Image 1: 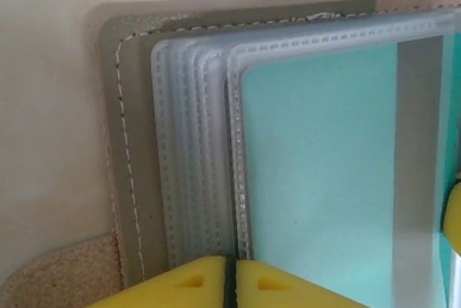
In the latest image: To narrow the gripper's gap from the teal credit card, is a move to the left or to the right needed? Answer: Right.
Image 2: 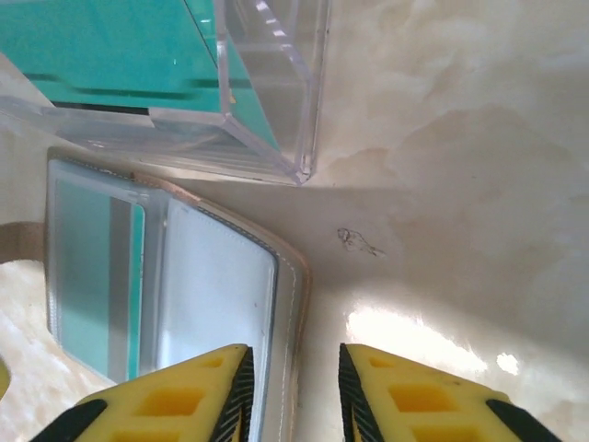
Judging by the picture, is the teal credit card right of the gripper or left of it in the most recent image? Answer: Left.
